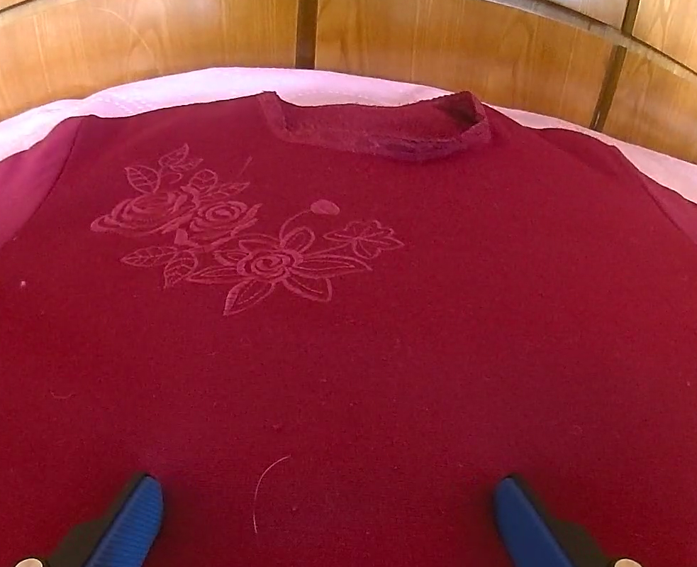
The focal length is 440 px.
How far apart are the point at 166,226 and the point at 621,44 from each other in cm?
57.1

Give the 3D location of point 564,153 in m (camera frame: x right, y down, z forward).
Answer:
(0.146, -0.094, 0.265)

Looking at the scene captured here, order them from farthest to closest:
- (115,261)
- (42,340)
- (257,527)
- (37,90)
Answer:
(37,90) → (115,261) → (42,340) → (257,527)

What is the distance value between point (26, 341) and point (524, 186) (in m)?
0.24

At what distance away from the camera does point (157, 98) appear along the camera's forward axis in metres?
0.34

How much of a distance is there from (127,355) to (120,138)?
0.546ft

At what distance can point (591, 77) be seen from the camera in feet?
1.48

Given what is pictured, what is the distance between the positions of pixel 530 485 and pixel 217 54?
1.492 ft

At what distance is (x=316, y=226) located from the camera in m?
0.17

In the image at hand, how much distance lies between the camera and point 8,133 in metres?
0.30

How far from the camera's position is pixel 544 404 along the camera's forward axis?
119mm

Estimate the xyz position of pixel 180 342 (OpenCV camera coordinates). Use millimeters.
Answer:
(-51, 17, 124)

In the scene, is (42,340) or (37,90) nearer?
(42,340)

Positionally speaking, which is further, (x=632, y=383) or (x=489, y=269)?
(x=489, y=269)

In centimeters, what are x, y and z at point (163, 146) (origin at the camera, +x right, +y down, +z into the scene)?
(-10.0, -8.0, 22.0)

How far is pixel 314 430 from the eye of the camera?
10.7cm

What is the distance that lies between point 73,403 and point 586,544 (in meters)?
0.13

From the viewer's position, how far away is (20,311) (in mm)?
126

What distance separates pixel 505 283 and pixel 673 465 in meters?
0.09

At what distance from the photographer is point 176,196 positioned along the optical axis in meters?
0.19

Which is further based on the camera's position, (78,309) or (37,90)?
(37,90)

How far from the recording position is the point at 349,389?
0.385 feet

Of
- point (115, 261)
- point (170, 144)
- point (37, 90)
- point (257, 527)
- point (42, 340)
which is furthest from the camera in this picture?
point (37, 90)
